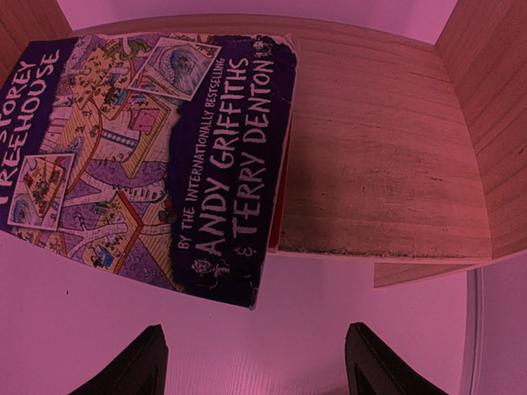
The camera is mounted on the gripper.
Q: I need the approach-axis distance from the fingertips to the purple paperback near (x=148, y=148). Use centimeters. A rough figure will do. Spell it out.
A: Six centimetres.
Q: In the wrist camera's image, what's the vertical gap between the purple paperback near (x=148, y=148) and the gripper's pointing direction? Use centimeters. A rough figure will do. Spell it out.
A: Six centimetres up.
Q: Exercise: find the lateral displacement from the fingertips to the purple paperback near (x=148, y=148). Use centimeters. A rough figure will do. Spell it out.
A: Five centimetres to the left.
